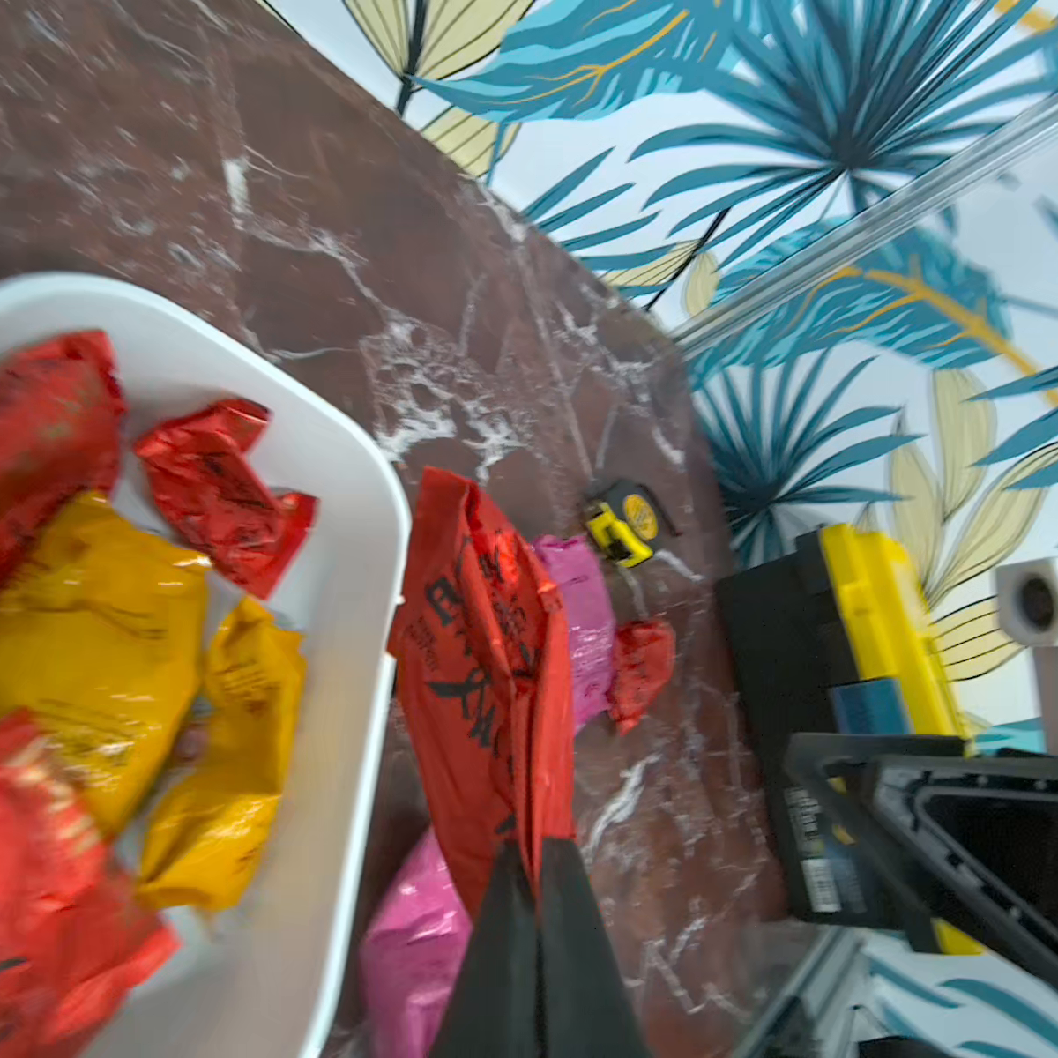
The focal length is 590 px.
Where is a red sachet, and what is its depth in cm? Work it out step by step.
Position in the image: (249, 526)
Edge pixels: (188, 415), (279, 580)
Apparent size = sqrt((279 - 188)^2 + (580 - 415)^2) = 188 px
True size ≈ 7.8 cm
Distance = focal length * true size / apparent size = 590 * 7.8 / 188 = 24.5 cm
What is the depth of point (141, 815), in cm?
20.7
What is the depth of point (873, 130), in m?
0.654
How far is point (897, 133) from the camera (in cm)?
66.4
